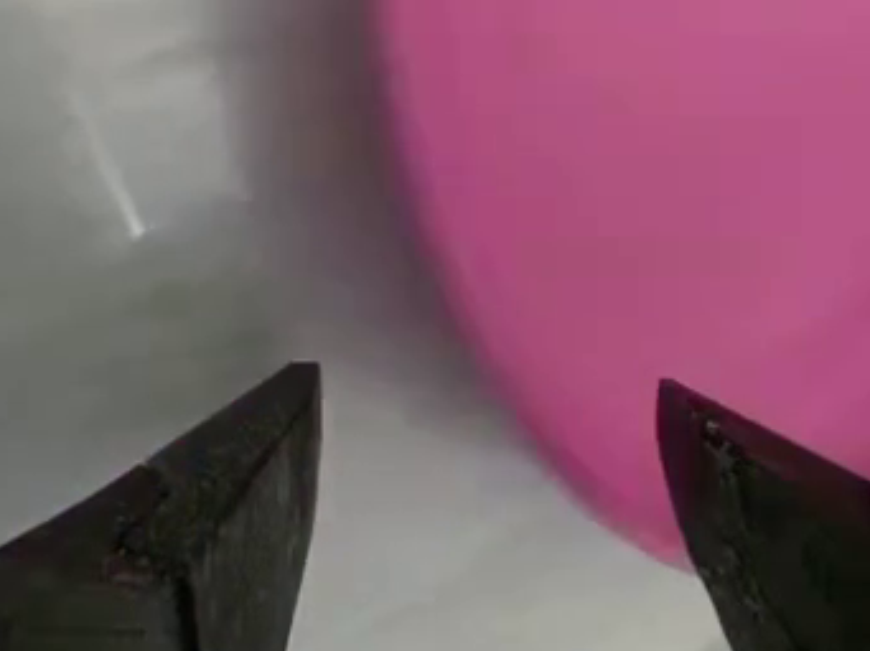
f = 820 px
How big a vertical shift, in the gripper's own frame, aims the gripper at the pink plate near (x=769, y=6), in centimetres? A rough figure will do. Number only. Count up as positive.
+4

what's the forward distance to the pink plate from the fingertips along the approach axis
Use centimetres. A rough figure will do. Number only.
8

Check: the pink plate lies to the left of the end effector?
No

